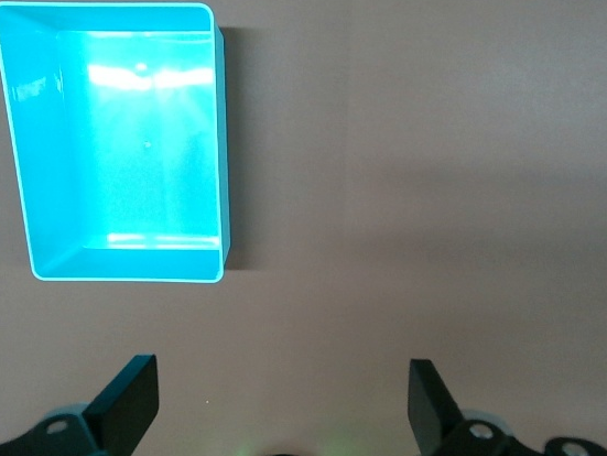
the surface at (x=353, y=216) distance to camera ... 61.1 centimetres.
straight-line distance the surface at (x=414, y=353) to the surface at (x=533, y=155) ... 34.0 centimetres.
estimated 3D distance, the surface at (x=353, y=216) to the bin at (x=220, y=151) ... 20.7 centimetres.
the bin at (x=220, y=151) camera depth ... 52.7 centimetres.
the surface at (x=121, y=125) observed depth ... 58.5 centimetres.
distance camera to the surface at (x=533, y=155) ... 58.6 centimetres.
